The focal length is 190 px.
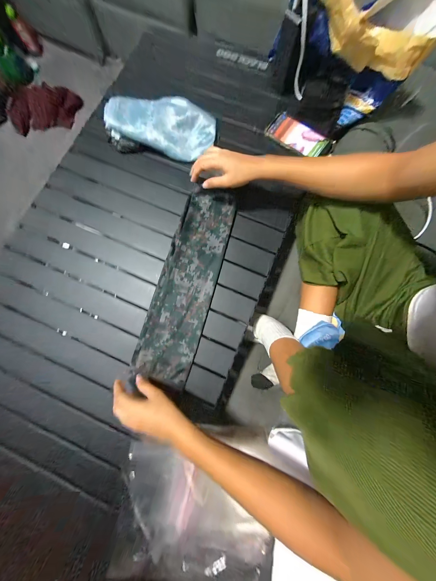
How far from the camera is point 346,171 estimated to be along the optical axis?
32.1 centimetres

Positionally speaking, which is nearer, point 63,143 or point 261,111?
point 261,111

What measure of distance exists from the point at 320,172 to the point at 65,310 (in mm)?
582

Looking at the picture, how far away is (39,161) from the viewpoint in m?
1.174

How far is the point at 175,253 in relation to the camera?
0.438 meters

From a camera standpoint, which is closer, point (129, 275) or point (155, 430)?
point (155, 430)

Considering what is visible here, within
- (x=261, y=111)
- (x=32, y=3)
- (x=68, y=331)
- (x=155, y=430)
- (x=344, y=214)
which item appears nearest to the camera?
(x=155, y=430)

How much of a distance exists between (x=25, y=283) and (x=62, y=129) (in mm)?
1290

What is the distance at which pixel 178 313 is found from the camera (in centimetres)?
42.2

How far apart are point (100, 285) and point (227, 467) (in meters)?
0.414

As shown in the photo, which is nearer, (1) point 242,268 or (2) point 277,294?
(1) point 242,268

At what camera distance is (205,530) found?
342mm

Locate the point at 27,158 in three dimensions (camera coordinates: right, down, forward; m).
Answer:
(-1.117, -0.772, 1.139)

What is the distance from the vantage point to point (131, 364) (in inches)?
15.81

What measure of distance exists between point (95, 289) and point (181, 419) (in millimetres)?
330

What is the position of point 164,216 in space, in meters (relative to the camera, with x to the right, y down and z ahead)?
(-0.130, -0.177, 0.467)

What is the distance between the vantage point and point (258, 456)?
35.9 centimetres

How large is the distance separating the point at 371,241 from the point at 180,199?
16.29 inches

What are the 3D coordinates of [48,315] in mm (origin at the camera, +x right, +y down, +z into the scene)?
(-375, 55, 429)

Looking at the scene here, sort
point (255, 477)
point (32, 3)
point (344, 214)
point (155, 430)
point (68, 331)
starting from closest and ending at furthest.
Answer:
point (255, 477) → point (155, 430) → point (344, 214) → point (68, 331) → point (32, 3)

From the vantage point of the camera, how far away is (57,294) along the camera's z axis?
43.8 cm

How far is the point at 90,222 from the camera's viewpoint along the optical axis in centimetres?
46.5

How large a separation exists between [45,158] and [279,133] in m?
1.453
